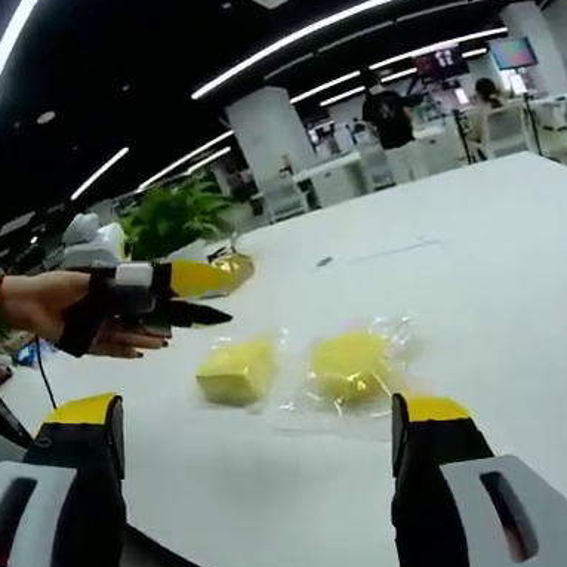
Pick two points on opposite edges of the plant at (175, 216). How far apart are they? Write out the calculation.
Physical size: about 18.0 cm
Edges: (164, 187), (186, 244)
Apparent size = sqrt((186 - 164)^2 + (244 - 187)^2) = 61 px
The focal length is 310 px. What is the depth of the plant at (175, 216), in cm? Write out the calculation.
Depth = focal length * physical size / apparent size = 310 * 18.0 / 61 = 91.5 cm
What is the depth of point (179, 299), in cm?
29.5
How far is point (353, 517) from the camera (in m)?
0.162
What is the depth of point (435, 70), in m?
2.428
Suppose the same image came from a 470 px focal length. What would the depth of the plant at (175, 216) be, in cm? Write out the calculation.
Depth = focal length * physical size / apparent size = 470 * 18.0 / 61 = 138.7 cm
